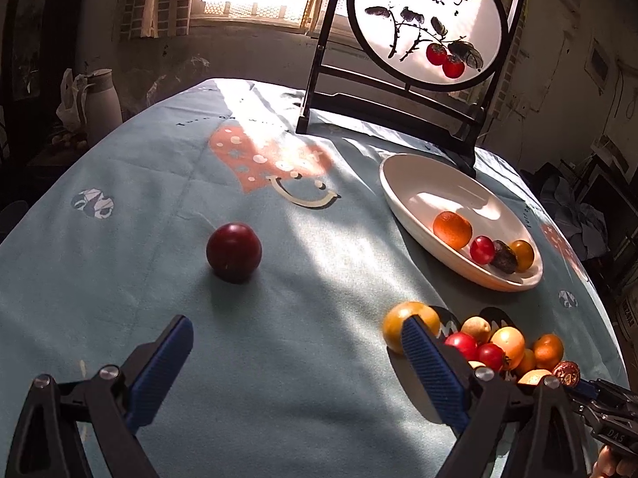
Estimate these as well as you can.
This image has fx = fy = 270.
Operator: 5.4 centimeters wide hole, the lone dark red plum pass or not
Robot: Yes.
